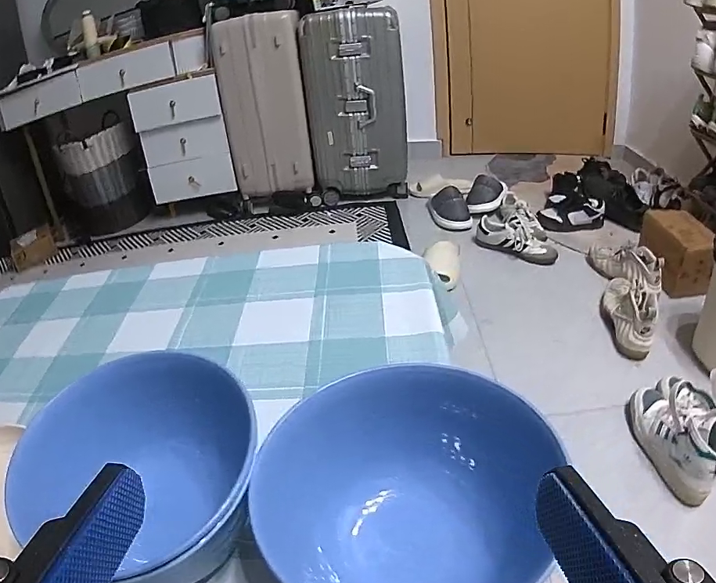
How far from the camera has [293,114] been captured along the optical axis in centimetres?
184.1

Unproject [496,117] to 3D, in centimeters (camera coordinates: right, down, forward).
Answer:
(75.5, -95.4, 242.5)

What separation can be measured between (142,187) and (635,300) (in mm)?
2114

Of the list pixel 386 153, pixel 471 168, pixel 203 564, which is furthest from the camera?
pixel 471 168

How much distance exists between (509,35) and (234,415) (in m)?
2.49

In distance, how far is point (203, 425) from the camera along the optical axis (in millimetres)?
351

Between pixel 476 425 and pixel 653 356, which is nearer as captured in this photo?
pixel 476 425

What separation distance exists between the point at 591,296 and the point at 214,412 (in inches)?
52.67

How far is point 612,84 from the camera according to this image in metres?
2.27

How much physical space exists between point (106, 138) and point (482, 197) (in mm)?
1656

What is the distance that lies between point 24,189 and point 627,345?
8.745 ft

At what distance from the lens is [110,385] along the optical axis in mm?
341

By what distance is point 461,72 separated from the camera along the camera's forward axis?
2.29 meters

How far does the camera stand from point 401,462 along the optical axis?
0.33 metres

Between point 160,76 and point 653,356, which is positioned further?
point 160,76

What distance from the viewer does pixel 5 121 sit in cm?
168.1

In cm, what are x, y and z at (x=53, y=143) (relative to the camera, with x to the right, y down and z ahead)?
(-149.3, -77.5, 195.1)

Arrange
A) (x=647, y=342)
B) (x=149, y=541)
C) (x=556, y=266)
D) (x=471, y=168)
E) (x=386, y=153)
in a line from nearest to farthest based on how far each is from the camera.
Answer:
(x=149, y=541), (x=647, y=342), (x=556, y=266), (x=386, y=153), (x=471, y=168)

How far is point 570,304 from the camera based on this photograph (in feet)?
4.44

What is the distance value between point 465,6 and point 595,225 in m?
1.28

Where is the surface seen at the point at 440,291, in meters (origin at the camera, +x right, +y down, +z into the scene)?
(0.111, 0.000, 0.641)

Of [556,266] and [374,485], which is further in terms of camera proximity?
[556,266]

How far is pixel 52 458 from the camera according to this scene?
29.3 cm
